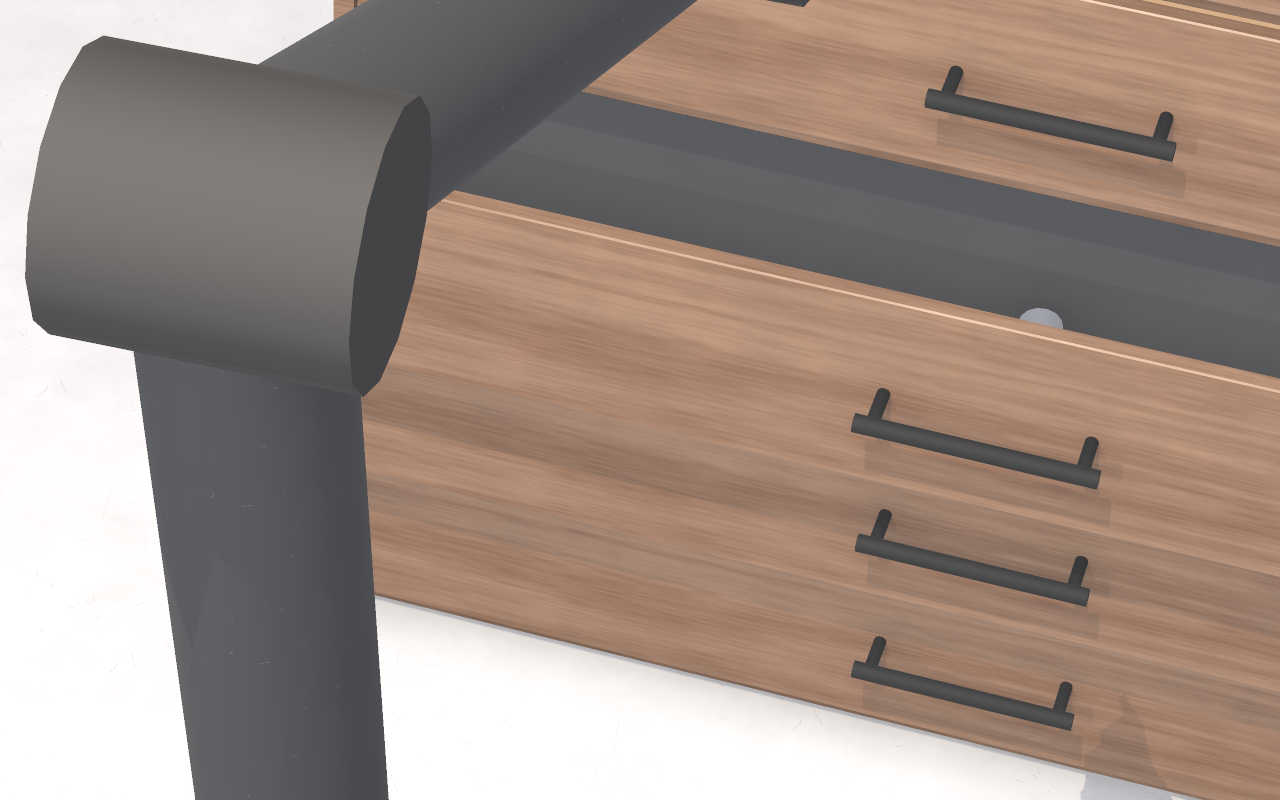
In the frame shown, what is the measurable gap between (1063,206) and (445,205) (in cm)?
36.4

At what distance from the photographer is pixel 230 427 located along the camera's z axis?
2.655 ft

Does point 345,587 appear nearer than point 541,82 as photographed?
Yes

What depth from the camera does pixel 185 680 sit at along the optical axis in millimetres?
899

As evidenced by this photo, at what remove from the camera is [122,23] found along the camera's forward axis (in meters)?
3.193

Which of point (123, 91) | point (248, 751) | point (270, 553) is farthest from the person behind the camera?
point (248, 751)

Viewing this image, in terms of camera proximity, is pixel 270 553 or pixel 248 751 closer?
pixel 270 553

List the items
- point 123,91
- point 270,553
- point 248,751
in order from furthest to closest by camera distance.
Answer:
point 248,751 → point 270,553 → point 123,91

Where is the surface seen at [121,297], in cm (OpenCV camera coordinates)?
(-9.6, -1.9, 77.3)

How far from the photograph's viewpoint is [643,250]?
2.319 metres

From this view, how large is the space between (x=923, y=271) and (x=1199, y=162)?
22.4 centimetres

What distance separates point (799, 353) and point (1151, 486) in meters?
0.210

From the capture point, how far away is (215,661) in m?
0.878

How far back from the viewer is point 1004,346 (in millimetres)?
2289

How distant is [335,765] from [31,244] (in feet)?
0.601

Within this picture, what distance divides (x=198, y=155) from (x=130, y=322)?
0.036 meters

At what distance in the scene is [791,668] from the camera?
2.644 m

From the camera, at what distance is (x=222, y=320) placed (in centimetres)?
77.1

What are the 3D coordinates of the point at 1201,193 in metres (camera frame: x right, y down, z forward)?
(0.314, -0.115, 2.325)

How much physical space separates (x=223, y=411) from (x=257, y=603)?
6.4cm

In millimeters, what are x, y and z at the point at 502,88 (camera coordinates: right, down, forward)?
(-30, -67, 896)

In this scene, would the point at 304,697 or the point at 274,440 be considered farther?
the point at 304,697

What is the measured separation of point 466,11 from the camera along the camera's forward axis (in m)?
0.901
